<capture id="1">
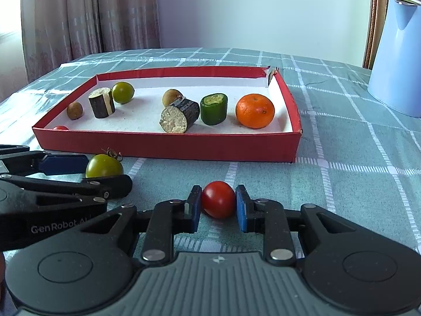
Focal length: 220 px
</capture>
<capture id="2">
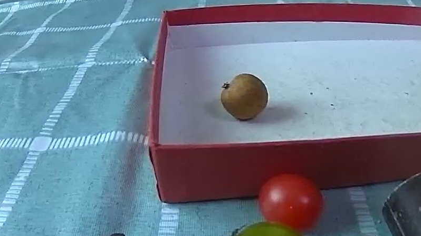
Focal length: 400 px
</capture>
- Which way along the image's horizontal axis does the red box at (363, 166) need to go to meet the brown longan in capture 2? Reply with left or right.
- left
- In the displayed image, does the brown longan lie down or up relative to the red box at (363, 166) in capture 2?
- up
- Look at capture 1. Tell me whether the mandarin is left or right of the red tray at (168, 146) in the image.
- right
